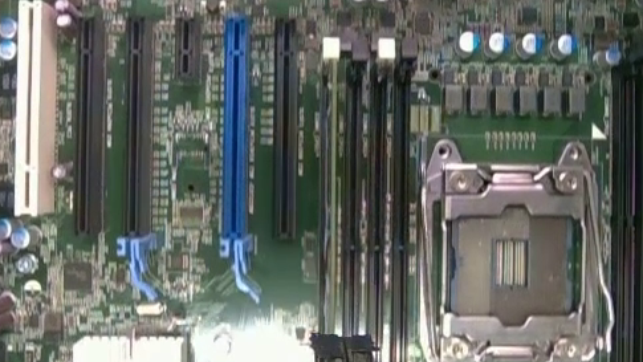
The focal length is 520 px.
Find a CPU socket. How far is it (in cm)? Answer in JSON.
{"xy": [512, 289], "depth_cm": 22.1}
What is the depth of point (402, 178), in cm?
22.3
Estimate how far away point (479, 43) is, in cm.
22.4
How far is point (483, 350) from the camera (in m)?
0.22
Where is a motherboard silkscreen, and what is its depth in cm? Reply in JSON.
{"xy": [158, 302], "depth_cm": 22.2}
